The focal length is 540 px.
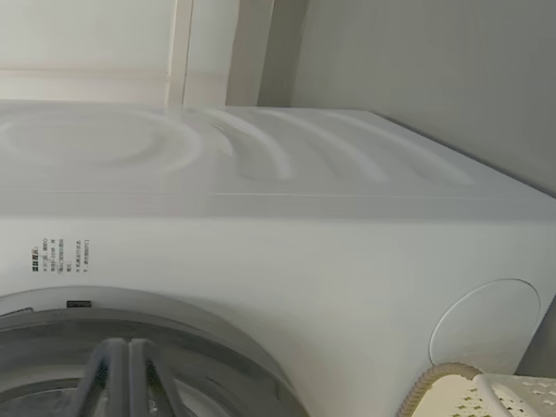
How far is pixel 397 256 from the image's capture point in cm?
47.4

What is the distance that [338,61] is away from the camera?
98.6 cm

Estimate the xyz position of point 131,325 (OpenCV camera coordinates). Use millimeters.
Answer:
(-100, 82, 367)

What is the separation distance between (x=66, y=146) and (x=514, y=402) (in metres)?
0.403

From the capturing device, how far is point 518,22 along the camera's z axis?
63.6 centimetres

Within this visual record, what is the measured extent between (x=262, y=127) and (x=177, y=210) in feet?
0.772

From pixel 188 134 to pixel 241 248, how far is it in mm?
177

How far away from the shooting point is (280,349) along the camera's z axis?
0.487m

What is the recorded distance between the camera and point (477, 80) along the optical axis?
2.253 feet

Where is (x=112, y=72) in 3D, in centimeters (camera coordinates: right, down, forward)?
(-33.6, -28.7, 110.0)

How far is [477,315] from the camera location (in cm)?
52.8

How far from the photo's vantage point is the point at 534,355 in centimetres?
58.8

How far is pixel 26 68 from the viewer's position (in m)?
1.035

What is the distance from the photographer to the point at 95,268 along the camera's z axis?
0.393m

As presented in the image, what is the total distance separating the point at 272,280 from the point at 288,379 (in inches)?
3.41

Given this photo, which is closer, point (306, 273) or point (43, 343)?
point (43, 343)

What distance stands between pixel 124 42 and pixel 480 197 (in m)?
0.816

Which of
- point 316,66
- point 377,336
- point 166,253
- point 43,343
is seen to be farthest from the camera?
point 316,66

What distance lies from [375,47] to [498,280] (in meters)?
0.482

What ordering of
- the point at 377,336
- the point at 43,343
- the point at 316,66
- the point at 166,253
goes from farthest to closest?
the point at 316,66 → the point at 377,336 → the point at 166,253 → the point at 43,343

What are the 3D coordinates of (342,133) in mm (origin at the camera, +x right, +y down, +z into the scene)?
(65, -80, 641)

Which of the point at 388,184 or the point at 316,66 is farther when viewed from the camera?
the point at 316,66

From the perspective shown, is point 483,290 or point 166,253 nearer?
point 166,253
